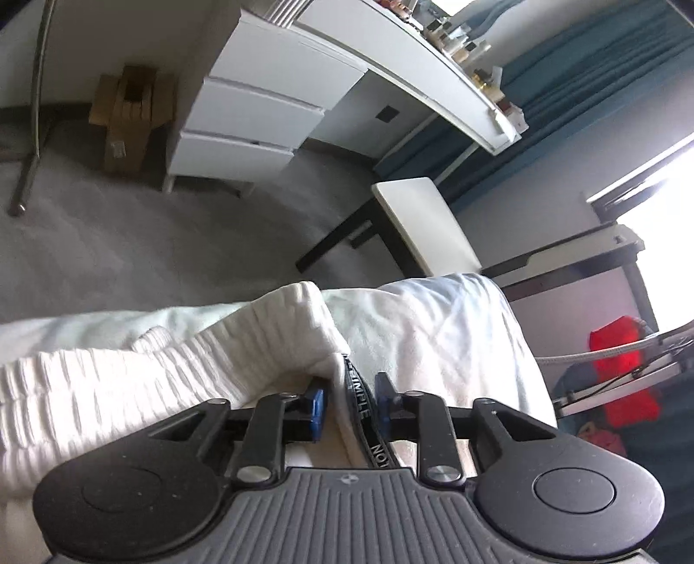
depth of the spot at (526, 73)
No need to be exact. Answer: The camera is 1031 mm from the spot at (526, 73).
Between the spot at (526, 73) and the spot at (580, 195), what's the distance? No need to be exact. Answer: They're about 612 mm apart.
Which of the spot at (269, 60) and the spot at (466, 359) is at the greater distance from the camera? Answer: The spot at (269, 60) lies farther out.
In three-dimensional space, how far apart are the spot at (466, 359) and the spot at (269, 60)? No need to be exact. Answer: About 693 mm apart.
